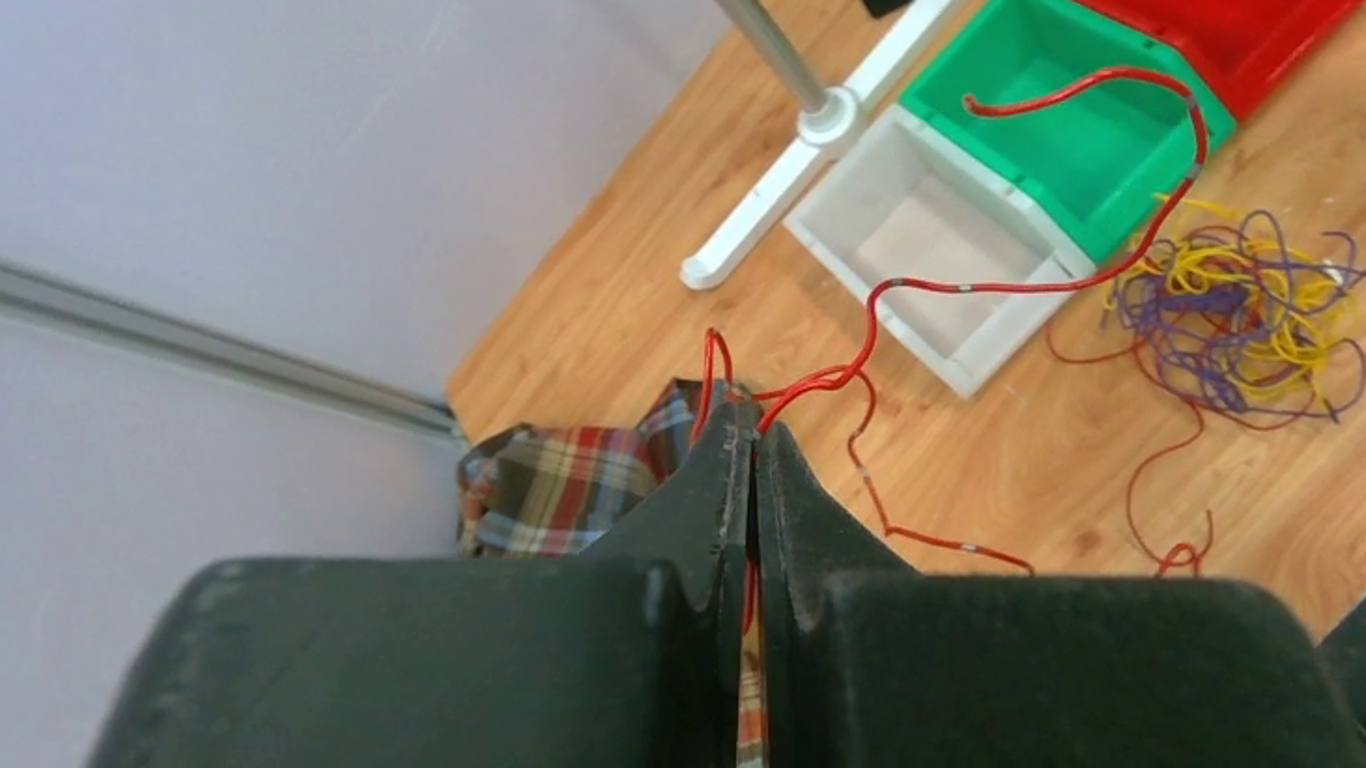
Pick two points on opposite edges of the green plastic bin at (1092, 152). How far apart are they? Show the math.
Real size: about 18.2 cm
Edge pixels: (971, 23), (1173, 187)
Apparent size = sqrt((1173 - 971)^2 + (187 - 23)^2) = 260 px
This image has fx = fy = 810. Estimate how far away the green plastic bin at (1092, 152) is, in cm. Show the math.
Distance from the camera = focal length * real size / apparent size = 810 * 18.2 / 260 = 56.7 cm
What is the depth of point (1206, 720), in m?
0.031
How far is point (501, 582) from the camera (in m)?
0.034
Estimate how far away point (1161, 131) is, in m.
0.550
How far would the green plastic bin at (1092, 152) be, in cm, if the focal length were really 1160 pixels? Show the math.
Distance from the camera = focal length * real size / apparent size = 1160 * 18.2 / 260 = 81.2 cm
